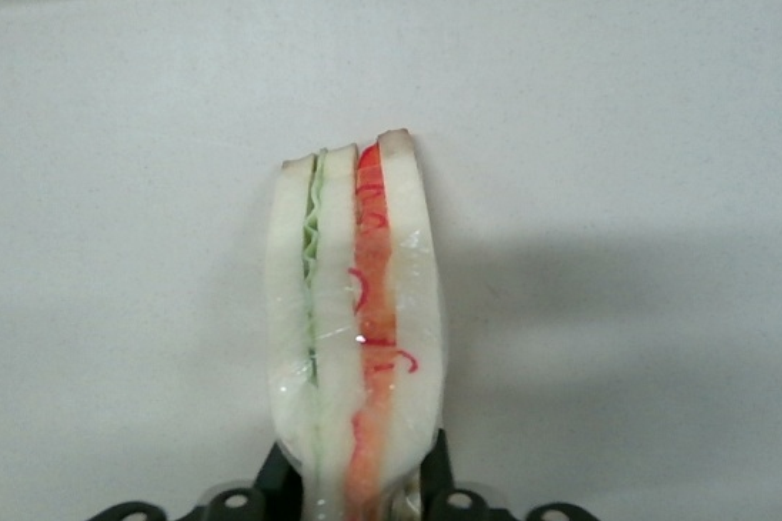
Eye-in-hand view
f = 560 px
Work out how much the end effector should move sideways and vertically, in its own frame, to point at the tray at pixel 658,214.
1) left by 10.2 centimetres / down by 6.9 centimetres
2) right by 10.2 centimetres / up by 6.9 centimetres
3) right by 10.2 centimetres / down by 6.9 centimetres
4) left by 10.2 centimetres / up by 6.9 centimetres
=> 2
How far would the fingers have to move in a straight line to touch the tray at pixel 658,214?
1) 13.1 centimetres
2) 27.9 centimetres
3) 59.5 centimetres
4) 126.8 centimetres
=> 1
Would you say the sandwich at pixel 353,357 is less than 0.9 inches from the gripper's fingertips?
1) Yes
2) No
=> 2
